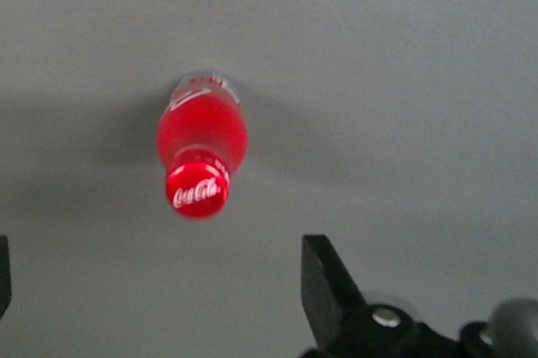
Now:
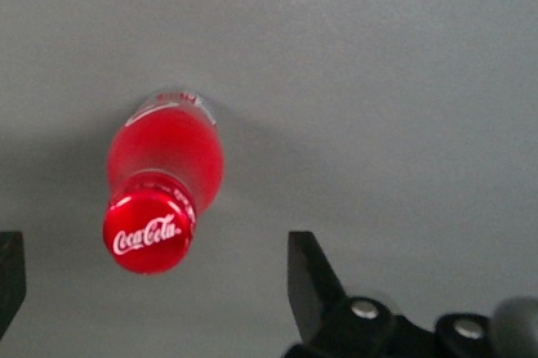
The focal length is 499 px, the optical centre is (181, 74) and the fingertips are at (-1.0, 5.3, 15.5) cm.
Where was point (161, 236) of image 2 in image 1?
[207, 193]
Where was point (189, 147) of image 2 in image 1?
[222, 127]
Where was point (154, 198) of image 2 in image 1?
[201, 168]
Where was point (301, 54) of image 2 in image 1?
[311, 41]
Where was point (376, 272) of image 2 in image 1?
[375, 223]
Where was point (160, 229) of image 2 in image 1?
[206, 188]
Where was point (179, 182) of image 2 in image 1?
[218, 154]
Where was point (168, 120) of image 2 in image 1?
[205, 105]
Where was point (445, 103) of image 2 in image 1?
[436, 80]
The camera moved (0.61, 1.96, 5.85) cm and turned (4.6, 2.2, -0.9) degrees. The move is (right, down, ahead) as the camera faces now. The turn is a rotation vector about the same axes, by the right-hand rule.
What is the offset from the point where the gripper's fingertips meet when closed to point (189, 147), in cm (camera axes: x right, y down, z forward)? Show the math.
In image 1: (222, 127)
Lens distortion: small
Corrected for the turn = (222, 127) rotated by (-4.6, -2.2, 0.9) degrees = (202, 168)
Shift in y = 168 - 147 = 21 px
Pixels from centre = 168 - 74 = 94 px
Depth = (focal length * move down - pixels from centre * move ahead) / shift = (499 * 1.96 - 94 * 5.85) / 21 = (978.04 - 549.9) / 21 = 428.14 / 21 = 20.4 cm
Right of the camera = (x - centre x) * depth / focal length = (189 - 181) * 20.4 / 499 = 0.3 cm
Down from the camera = (y - centre y) * depth / focal length = (147 - 74) * 20.4 / 499 = 3.0 cm
From the fingertips = (right, down, depth) - fingertips = (0.3, 3.0, 20.4) - (-1.0, 5.3, 15.5) = (1.3, -2.3, 4.9) cm
If I closed now, would that point be between the fingertips? no
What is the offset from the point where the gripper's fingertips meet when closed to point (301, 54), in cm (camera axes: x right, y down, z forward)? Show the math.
In image 1: (311, 41)
Lens distortion: small
Corrected for the turn = (311, 41) rotated by (-4.6, -2.2, 0.9) degrees = (291, 83)
Shift in y = 83 - 54 = 29 px
Pixels from centre = 83 - 74 = 9 px
Depth = (focal length * move down - pixels from centre * move ahead) / shift = (499 * 1.96 - 9 * 5.85) / 29 = (978.04 - 52.65) / 29 = 925.39 / 29 = 31.9 cm
Right of the camera = (x - centre x) * depth / focal length = (301 - 181) * 31.9 / 499 = 7.7 cm
Down from the camera = (y - centre y) * depth / focal length = (54 - 74) * 31.9 / 499 = -1.3 cm
From the fingertips = (right, down, depth) - fingertips = (7.7, -1.3, 31.9) - (-1.0, 5.3, 15.5) = (8.7, -6.6, 16.4) cm
If I closed now, would that point be between the fingertips? no
